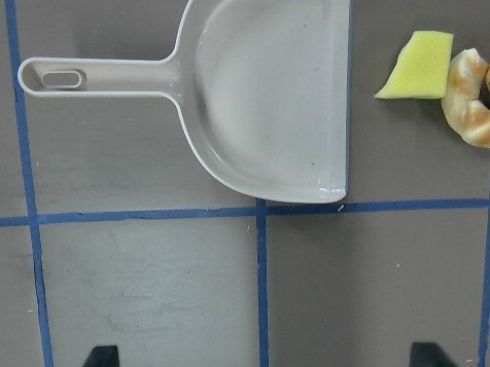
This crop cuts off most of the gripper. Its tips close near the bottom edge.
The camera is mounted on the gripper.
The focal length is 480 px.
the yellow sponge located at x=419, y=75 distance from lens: 440 millimetres
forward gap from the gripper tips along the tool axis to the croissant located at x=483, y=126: 322 millimetres
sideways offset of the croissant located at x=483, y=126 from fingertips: 221 millimetres right
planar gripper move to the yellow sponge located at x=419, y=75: 155 millimetres right / 122 millimetres up
